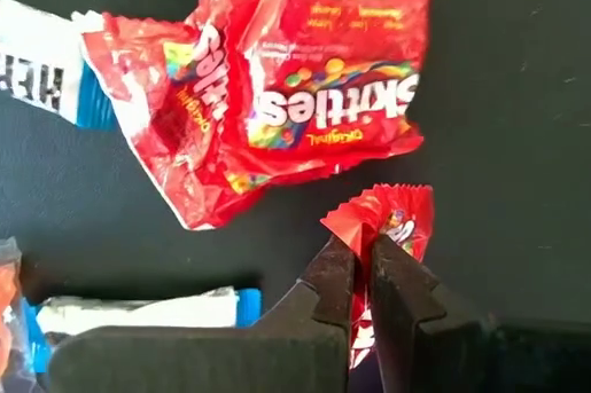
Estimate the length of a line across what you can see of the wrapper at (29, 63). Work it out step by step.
True span: about 2.8 cm
Edge pixels: (17, 98), (48, 14)
Apparent span = sqrt((48 - 17)^2 + (98 - 14)^2) = 90 px
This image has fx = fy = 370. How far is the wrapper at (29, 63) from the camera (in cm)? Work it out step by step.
Distance from the camera = focal length * true span / apparent span = 370 * 2.8 / 90 = 11.5 cm
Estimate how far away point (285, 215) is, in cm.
15.4
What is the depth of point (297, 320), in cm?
5.9
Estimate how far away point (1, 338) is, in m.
0.14
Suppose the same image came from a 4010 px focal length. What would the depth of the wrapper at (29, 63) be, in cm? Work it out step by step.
Distance from the camera = focal length * true span / apparent span = 4010 * 2.8 / 90 = 124.8 cm
